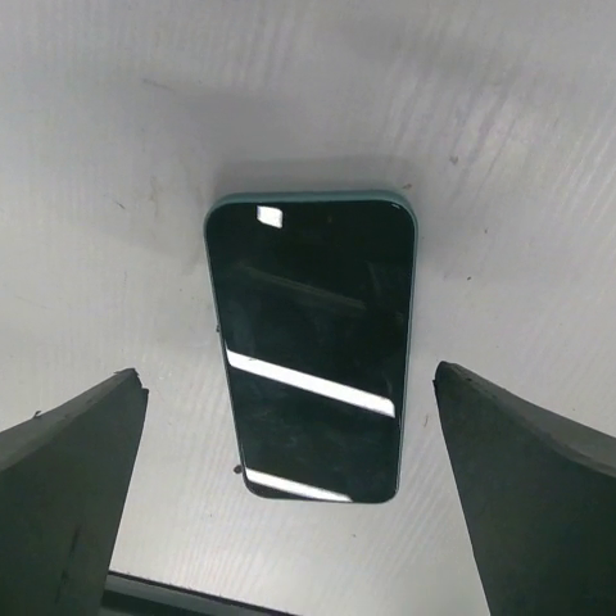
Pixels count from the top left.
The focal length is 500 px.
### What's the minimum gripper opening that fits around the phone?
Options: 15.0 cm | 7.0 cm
7.0 cm

